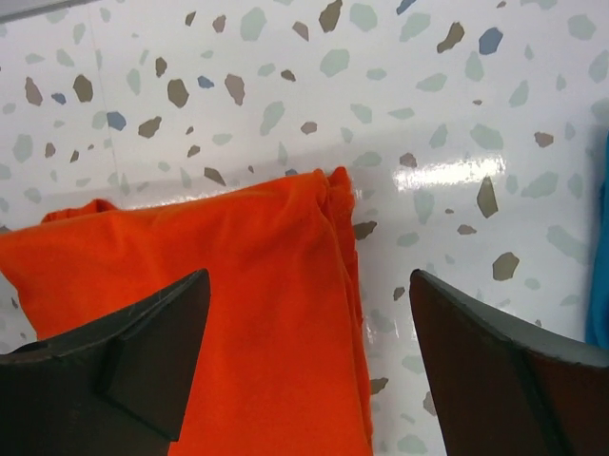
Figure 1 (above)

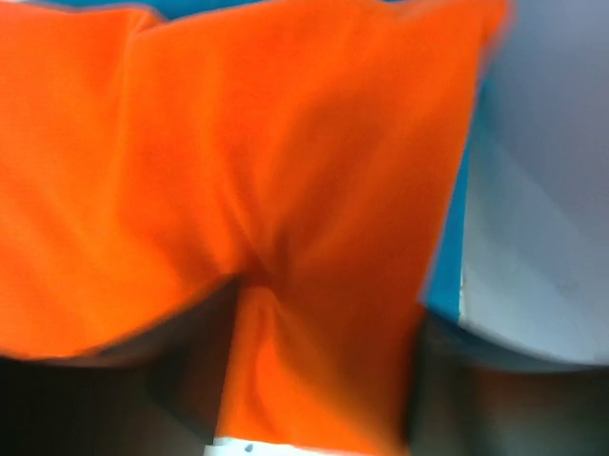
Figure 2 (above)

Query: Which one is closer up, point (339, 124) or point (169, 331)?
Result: Point (169, 331) sits closer.
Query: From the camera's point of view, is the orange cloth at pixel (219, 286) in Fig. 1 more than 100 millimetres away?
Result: yes
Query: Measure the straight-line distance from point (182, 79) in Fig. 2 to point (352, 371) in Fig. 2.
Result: Looks like 123 millimetres.
